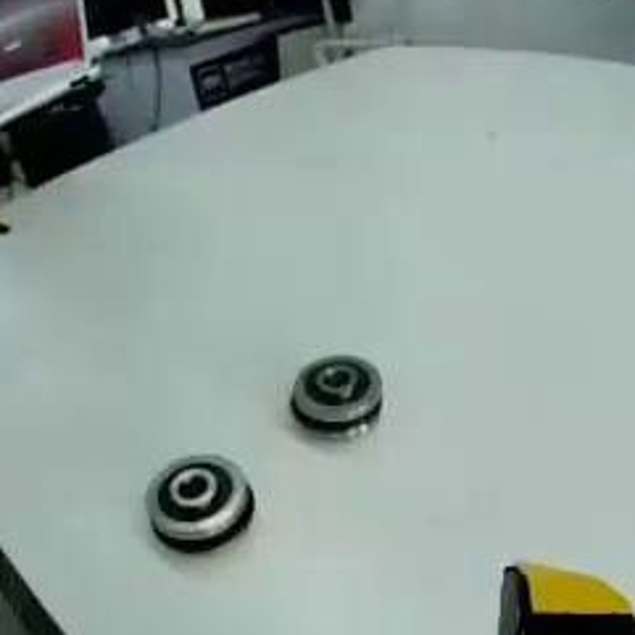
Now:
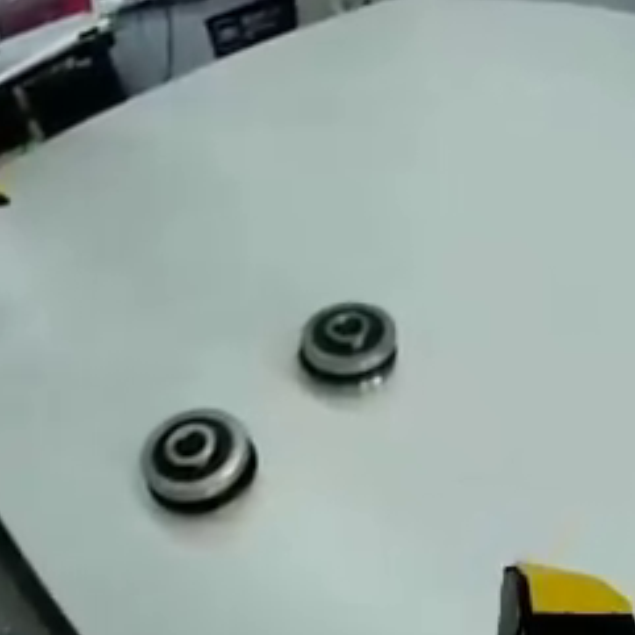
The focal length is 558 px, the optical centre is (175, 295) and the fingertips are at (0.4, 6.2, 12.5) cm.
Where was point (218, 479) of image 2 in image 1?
[219, 520]
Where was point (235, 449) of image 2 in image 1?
[235, 492]
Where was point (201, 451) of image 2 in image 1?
[203, 494]
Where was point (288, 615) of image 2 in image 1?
out of view
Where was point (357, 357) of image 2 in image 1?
[345, 406]
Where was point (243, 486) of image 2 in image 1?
[242, 526]
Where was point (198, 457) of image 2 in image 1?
[201, 499]
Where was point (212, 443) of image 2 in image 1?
[213, 487]
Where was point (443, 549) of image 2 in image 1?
[430, 585]
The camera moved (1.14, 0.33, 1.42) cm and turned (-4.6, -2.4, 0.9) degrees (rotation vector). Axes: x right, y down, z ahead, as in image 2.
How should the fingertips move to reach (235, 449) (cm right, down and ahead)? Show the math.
In image 1: (235, 492)
Lens distortion: small
Without the rotation = (235, 492) rotated by (4.6, 2.4, -0.9) degrees = (260, 443)
Disparity in x = 260 - 235 = 25 px
Pixels from centre = 260 - 175 = 85 px
Depth = (focal length * move right - pixels from centre * move ahead) / disparity = (558 * 1.14 - 85 * 1.42) / 25 = (636.12 - 120.7) / 25 = 515.42 / 25 = 20.6 cm
Right of the camera ~ 2.3 cm
Down from the camera ~ 5.9 cm
From the fingertips = (right, down, depth) - fingertips = (2.3, 5.9, 20.6) - (0.4, 6.2, 12.5) = (1.9, -0.3, 8.1) cm
Between the fingers? no
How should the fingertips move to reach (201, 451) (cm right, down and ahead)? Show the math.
In image 1: (203, 494)
Lens distortion: small
Without the rotation = (203, 494) rotated by (4.6, 2.4, -0.9) degrees = (228, 445)
Disparity in x = 228 - 201 = 27 px
Pixels from centre = 228 - 175 = 53 px
Depth = (focal length * move right - pixels from centre * move ahead) / disparity = (558 * 1.14 - 53 * 1.42) / 27 = (636.12 - 75.26) / 27 = 560.86 / 27 = 20.8 cm
Right of the camera ~ 1.0 cm
Down from the camera ~ 6.0 cm
From the fingertips = (right, down, depth) - fingertips = (1.0, 6.0, 20.8) - (0.4, 6.2, 12.5) = (0.6, -0.2, 8.3) cm
Between the fingers? no
